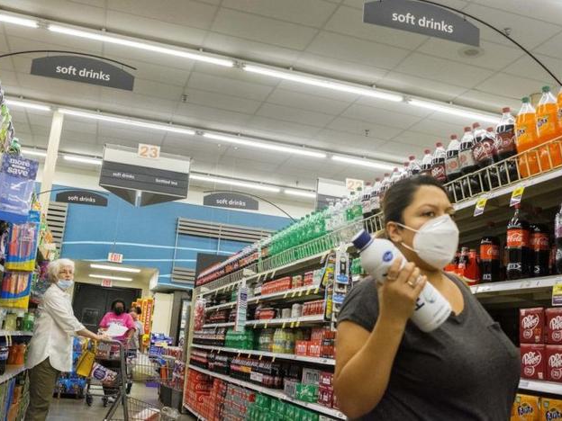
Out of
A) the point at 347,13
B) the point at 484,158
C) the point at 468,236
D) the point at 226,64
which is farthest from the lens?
the point at 226,64

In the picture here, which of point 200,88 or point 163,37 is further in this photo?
point 200,88

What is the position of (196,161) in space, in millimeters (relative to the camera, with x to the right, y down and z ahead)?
(-2207, -1286, 14319)

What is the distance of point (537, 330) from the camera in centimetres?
233

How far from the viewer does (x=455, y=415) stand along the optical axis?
128 centimetres

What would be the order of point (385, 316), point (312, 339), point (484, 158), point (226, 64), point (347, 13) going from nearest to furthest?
point (385, 316) < point (484, 158) < point (312, 339) < point (347, 13) < point (226, 64)

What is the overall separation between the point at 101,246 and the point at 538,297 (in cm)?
1396

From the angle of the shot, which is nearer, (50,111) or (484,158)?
(484,158)

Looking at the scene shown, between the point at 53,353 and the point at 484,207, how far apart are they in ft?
13.0

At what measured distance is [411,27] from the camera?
415cm

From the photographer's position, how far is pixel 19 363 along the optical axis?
5.52m

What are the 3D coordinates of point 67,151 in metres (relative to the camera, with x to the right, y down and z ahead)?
(-5.64, -1.55, 14.37)

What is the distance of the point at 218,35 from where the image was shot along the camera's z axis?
27.1 feet

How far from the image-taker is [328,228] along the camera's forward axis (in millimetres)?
4493

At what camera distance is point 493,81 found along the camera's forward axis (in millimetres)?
8908

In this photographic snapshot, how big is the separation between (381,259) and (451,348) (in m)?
0.28

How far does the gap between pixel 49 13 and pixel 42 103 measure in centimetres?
361

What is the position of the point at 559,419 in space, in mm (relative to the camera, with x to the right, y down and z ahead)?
(1071, 805, 2116)

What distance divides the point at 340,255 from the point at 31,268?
2400 millimetres

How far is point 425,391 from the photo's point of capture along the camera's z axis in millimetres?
1284

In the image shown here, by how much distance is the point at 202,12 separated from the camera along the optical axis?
766cm

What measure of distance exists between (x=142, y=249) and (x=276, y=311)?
10.6 metres
